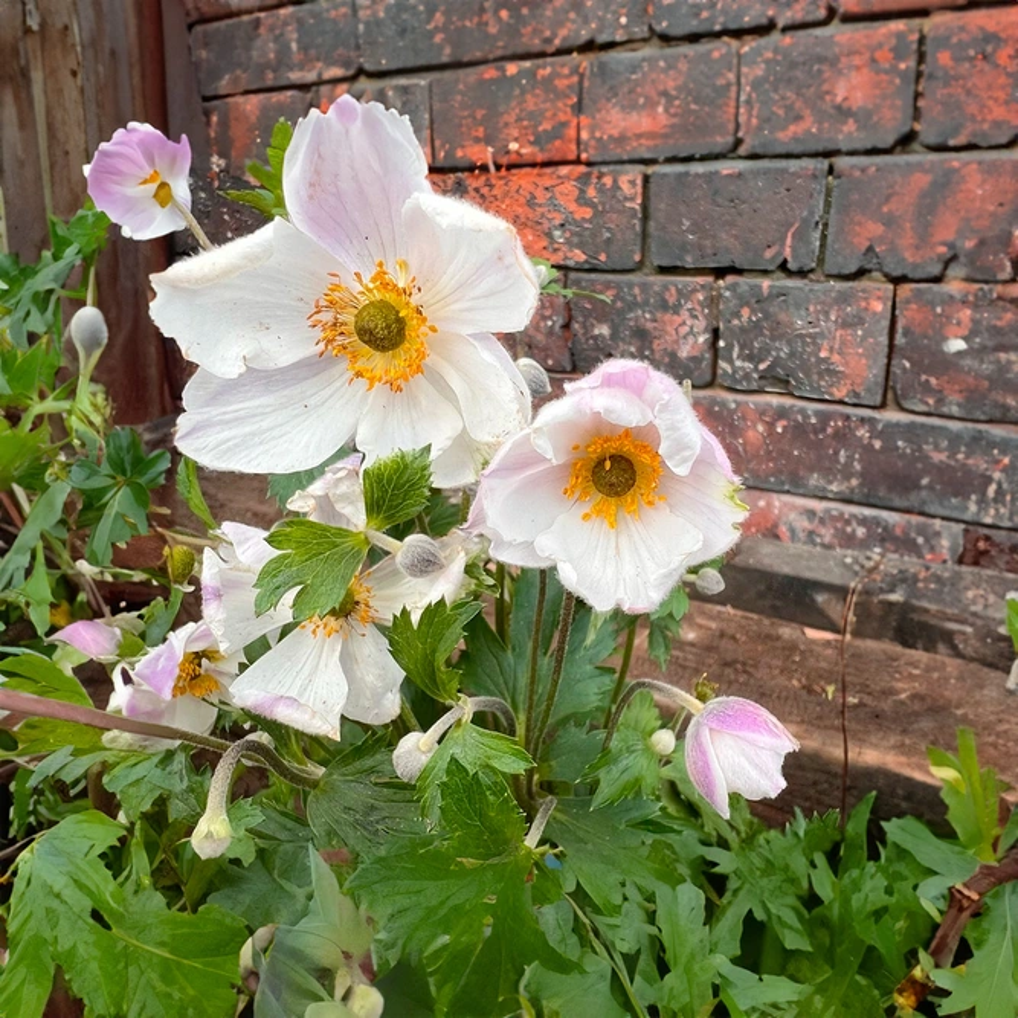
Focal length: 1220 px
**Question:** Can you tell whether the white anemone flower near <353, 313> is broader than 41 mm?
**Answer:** yes

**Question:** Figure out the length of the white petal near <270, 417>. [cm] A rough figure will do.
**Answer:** 5 cm

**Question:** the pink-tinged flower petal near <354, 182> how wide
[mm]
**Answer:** 34 mm

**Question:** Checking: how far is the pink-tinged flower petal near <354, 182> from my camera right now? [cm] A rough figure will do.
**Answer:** 29 cm

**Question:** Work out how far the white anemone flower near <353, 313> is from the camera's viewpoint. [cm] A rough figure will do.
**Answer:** 32 cm

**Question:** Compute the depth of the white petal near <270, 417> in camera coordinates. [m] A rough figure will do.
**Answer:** 0.31 m

